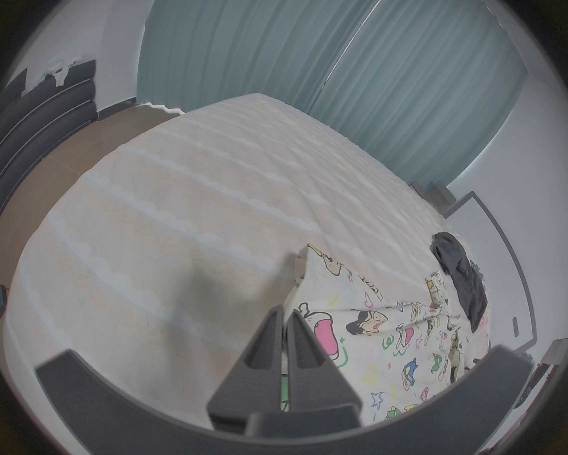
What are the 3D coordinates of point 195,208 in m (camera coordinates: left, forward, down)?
(0.100, 0.160, -0.022)

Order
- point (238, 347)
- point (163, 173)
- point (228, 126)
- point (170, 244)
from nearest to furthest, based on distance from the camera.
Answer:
point (238, 347)
point (170, 244)
point (163, 173)
point (228, 126)

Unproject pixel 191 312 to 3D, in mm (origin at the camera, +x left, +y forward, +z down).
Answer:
(74, 103, 68)

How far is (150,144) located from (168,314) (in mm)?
258

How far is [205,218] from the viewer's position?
159 mm

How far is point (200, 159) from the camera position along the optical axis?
0.21 metres

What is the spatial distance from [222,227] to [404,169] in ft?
5.70

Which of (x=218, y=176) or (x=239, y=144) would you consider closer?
(x=218, y=176)

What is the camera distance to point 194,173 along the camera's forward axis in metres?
0.19

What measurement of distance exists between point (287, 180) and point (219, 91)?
1.37 metres

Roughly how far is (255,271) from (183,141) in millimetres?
255

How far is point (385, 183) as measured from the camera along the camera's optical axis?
0.61 meters

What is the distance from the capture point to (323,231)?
8.89 inches

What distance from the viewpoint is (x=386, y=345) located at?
0.454 feet

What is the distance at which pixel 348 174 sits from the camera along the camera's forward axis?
0.43 m

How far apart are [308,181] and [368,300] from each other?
0.23 m

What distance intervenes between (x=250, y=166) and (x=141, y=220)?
0.18m

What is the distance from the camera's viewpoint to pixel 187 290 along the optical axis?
0.11m

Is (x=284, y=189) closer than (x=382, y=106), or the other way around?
(x=284, y=189)

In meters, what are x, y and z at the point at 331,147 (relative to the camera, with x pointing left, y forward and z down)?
(-0.177, 0.526, -0.295)

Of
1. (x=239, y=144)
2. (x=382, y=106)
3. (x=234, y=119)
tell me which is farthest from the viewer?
(x=382, y=106)

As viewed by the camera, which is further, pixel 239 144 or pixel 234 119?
pixel 234 119

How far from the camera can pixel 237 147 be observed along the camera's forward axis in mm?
269
